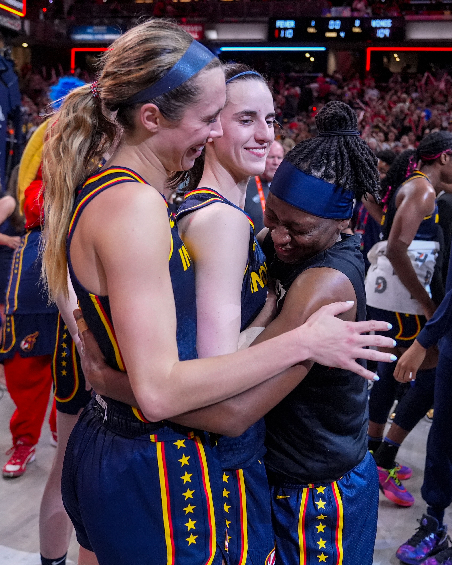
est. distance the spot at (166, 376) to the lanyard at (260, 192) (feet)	7.6
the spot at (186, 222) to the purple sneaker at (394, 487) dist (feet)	5.5
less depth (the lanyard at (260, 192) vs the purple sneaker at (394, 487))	purple sneaker
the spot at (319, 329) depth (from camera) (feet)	5.0
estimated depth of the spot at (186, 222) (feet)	5.4
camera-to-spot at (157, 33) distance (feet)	4.9
